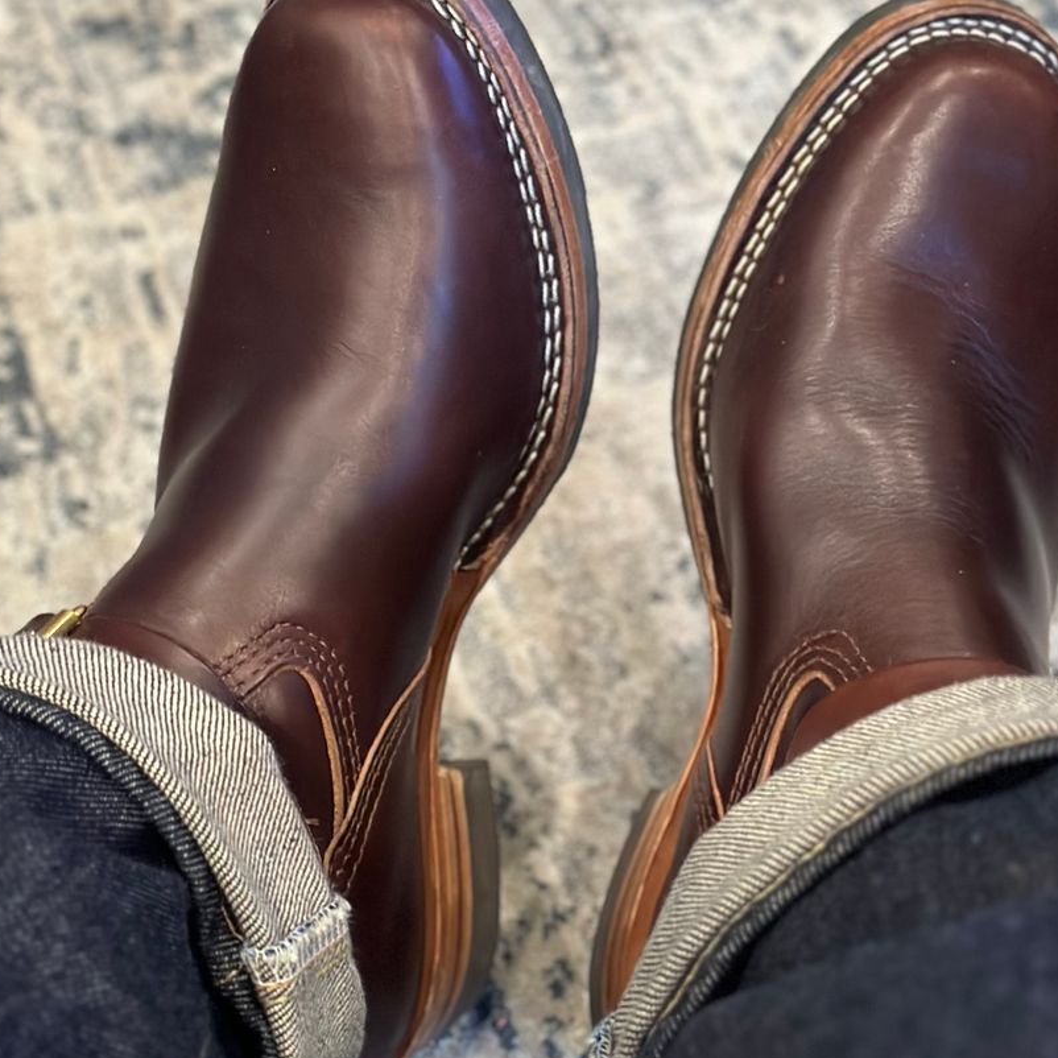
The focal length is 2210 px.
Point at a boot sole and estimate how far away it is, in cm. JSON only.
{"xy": [571, 243], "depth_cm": 61.3}
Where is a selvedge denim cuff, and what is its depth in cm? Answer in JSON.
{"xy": [862, 811], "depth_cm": 42.7}
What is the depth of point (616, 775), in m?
0.63
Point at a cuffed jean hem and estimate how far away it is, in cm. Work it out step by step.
Position in the image: (209, 819)
Edge pixels: (11, 633), (360, 1048)
Span in pixels = √((360 - 11)² + (1048 - 633)²) = 542 px
True span ≈ 11.2 cm
Distance from the camera = focal length · true span / span in pixels = 2210 · 11.2 / 542 = 45.7 cm
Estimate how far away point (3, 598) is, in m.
0.65
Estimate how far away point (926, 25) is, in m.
0.61
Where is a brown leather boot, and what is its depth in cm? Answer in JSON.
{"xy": [371, 422], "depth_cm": 58.2}
